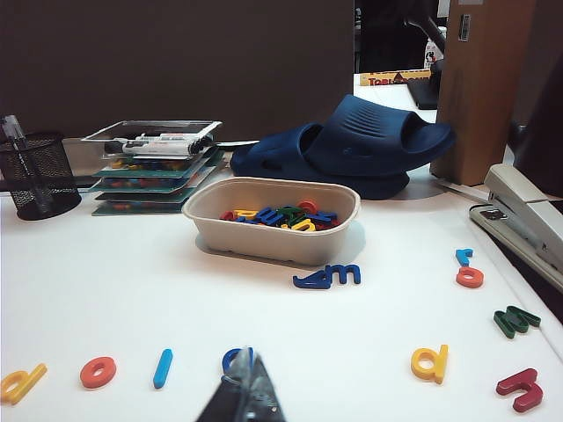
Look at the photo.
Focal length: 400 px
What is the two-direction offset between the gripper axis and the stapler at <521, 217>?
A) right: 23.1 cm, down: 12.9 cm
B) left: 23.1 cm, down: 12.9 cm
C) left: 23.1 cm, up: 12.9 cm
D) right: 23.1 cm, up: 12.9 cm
A)
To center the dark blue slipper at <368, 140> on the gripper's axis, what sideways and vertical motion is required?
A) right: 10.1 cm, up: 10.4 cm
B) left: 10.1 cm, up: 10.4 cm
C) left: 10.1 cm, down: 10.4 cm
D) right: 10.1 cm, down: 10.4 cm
D)
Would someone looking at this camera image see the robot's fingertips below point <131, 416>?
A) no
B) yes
A)
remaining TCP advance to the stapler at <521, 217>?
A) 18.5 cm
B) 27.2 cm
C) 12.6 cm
B)
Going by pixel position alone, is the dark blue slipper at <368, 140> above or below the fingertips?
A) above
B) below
A)
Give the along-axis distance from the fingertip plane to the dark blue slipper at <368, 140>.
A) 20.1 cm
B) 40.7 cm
B)
